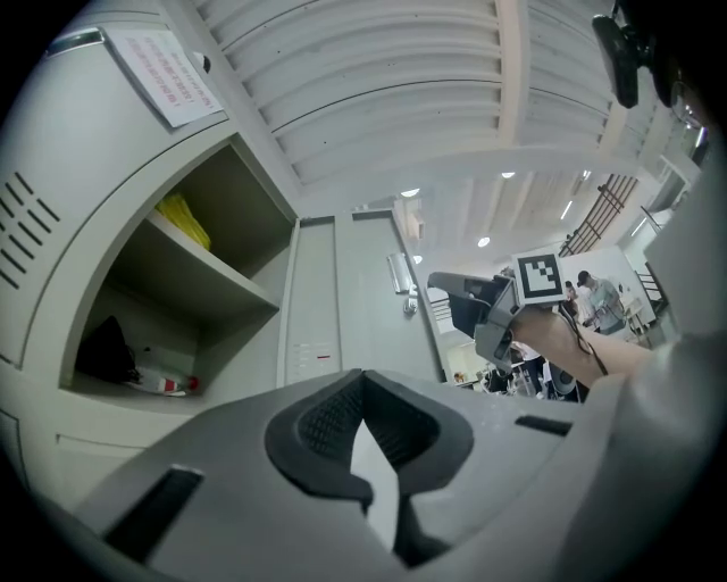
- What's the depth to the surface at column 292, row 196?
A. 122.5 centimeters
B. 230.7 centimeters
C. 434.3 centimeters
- A.
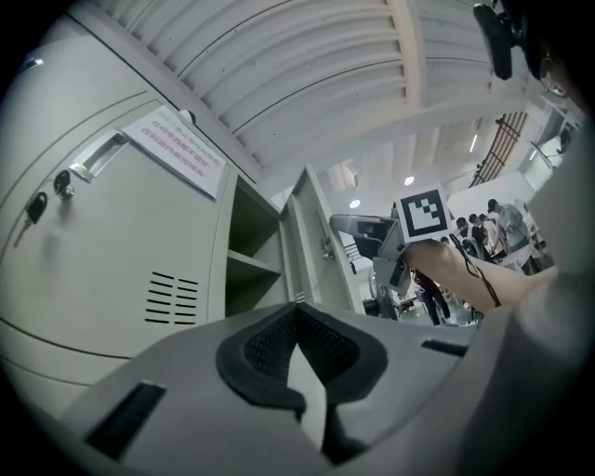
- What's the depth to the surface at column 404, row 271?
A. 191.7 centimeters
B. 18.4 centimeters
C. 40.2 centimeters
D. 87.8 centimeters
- B.
